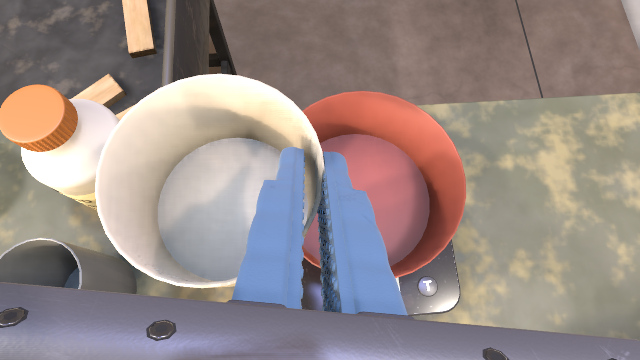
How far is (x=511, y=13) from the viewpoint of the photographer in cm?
146.3

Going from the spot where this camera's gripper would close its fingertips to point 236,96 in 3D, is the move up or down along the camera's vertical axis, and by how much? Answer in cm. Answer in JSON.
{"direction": "up", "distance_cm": 3.9}

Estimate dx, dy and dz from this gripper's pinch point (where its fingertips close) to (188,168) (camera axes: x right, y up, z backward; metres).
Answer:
(-0.073, 0.003, -0.034)

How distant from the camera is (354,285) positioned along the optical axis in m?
0.104

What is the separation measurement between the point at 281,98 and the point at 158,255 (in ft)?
0.325

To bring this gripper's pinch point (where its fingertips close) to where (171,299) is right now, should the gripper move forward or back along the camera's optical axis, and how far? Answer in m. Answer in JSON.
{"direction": "back", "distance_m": 0.133}

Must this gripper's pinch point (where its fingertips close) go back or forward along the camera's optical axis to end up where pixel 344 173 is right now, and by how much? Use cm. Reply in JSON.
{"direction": "back", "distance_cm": 2.9}

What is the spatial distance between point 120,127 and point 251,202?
81 millimetres

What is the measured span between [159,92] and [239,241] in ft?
0.293

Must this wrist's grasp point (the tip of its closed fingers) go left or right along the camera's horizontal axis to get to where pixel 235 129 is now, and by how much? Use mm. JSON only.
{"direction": "left", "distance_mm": 45}

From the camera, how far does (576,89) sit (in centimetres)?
137.1

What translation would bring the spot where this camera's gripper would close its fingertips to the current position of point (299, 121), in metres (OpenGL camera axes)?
(-0.005, 0.024, 0.012)

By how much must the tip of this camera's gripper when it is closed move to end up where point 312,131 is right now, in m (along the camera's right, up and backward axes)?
(0.001, 0.018, 0.020)

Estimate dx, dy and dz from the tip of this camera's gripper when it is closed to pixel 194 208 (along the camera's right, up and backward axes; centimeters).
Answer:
(-6.7, -2.1, -2.6)

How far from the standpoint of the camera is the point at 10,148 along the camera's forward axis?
1.372 feet

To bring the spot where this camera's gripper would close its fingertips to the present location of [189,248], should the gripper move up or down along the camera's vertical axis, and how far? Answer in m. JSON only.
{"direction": "down", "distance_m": 0.042}

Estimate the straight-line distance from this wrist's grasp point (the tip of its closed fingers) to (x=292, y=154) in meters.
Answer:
0.021

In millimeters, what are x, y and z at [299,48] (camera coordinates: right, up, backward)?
(-70, 450, -1400)

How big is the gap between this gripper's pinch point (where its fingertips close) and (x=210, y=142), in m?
0.076

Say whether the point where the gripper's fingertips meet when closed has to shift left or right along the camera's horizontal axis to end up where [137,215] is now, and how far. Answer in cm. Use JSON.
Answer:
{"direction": "left", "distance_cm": 8.8}
